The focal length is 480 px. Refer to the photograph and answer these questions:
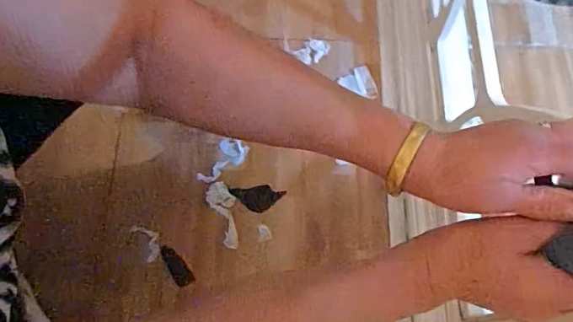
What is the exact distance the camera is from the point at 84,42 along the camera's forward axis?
30.3cm

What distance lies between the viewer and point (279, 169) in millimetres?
737

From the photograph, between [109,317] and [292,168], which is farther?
[292,168]

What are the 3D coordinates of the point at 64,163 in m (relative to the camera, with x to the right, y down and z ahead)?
(-0.325, 0.004, 0.705)

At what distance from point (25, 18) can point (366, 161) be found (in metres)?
0.24

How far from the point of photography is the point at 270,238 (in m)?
0.71

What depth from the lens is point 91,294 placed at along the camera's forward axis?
669mm

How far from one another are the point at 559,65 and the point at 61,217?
2.683ft

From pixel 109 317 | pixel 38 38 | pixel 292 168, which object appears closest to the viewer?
pixel 38 38

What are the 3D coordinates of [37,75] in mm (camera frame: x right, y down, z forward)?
(-160, -55, 309)

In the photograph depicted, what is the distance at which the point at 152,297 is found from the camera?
678 millimetres

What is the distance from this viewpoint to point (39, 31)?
287 millimetres

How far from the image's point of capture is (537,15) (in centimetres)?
83.5

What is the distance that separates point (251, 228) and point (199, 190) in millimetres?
100

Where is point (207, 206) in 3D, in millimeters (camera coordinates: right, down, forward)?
(-119, 70, 729)

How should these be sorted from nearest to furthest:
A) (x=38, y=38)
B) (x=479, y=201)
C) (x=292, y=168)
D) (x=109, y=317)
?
1. (x=38, y=38)
2. (x=479, y=201)
3. (x=109, y=317)
4. (x=292, y=168)

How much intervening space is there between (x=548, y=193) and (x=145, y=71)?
279 millimetres

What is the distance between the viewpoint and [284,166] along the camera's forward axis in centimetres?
73.7

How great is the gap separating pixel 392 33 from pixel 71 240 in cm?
62.5

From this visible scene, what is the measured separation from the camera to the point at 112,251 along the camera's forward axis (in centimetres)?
69.4

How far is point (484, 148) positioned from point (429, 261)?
3.41 inches

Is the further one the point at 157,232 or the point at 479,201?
the point at 157,232
